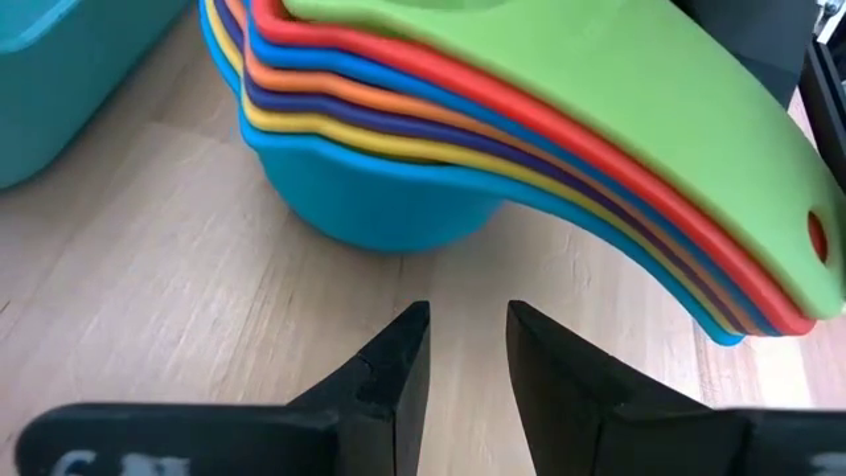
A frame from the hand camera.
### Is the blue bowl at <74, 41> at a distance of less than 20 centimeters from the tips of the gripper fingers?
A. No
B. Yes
B

